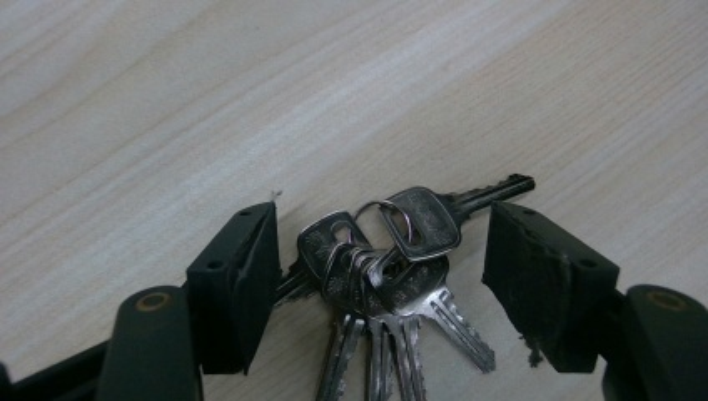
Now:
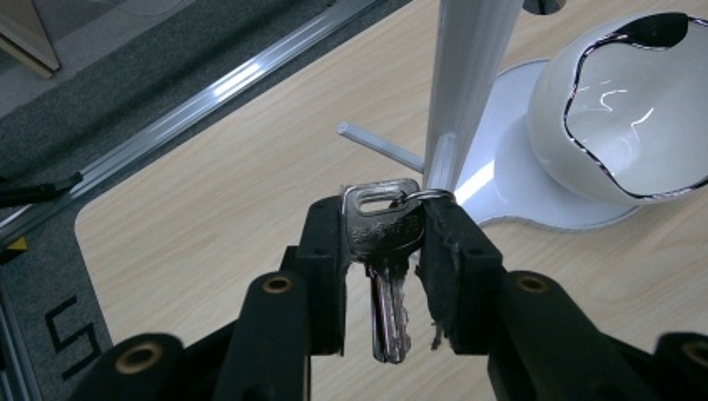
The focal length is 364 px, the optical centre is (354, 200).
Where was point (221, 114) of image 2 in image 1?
out of view
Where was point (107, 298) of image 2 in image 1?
out of view
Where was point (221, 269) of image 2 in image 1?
out of view
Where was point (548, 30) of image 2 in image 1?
out of view
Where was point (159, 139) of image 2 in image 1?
out of view
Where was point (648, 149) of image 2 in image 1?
out of view
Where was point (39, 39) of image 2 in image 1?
out of view
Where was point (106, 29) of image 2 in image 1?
out of view
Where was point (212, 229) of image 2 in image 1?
out of view
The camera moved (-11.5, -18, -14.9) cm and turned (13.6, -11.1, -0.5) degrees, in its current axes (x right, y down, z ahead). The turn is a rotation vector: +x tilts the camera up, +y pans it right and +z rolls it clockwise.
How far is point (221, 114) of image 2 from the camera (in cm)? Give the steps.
Same point in image 1: out of view, so can't triangulate
Depth by eye ≈ 114.5 cm
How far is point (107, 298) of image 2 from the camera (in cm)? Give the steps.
Same point in image 1: out of view, so can't triangulate
Depth by eye ≈ 34.7 cm
